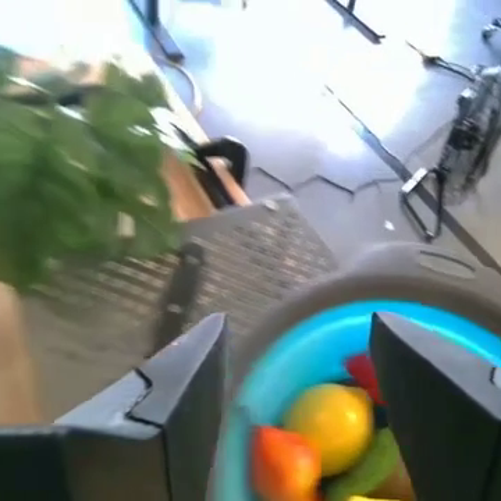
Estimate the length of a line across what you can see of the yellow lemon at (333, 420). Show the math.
True span ~ 3.9 cm
Endpoints: (309, 390), (360, 454)
Apparent span = sqrt((360 - 309)**2 + (454 - 390)**2) = 82 px
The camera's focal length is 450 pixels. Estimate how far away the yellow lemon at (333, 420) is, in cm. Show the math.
Depth = focal length * true span / apparent span = 450 * 3.9 / 82 = 21.4 cm
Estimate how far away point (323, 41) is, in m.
2.676
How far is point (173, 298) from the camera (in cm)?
28.9
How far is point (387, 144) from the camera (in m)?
2.123
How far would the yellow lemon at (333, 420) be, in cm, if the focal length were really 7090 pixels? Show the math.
Depth = focal length * true span / apparent span = 7090 * 3.9 / 82 = 337.2 cm
